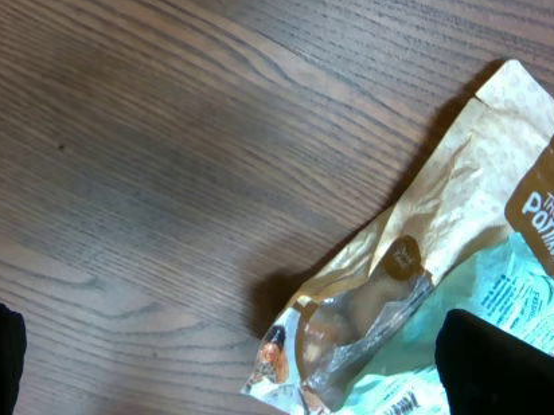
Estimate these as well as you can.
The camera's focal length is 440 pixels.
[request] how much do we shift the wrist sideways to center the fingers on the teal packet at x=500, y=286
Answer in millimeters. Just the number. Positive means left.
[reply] -127
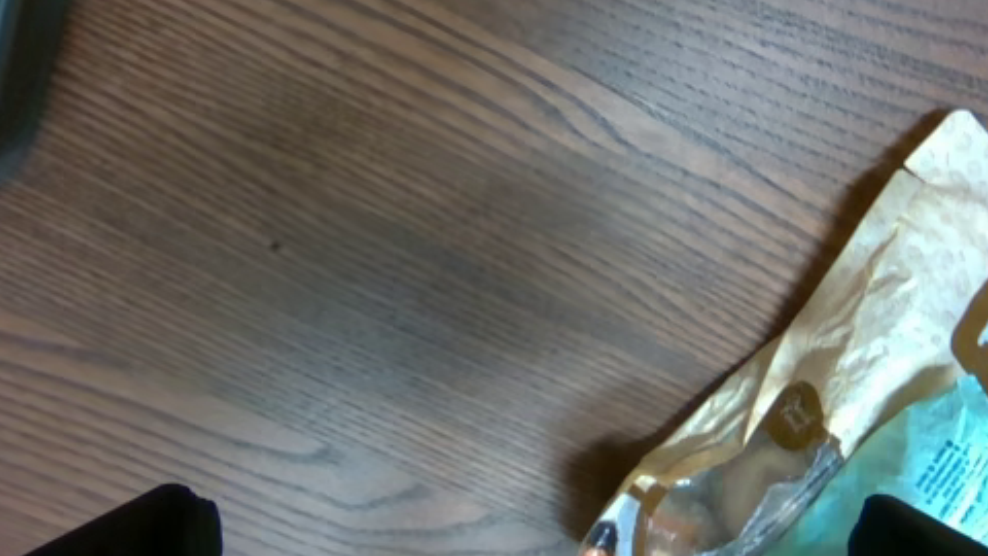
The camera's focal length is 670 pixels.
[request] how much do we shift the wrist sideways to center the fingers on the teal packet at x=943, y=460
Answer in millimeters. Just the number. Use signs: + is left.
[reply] -126
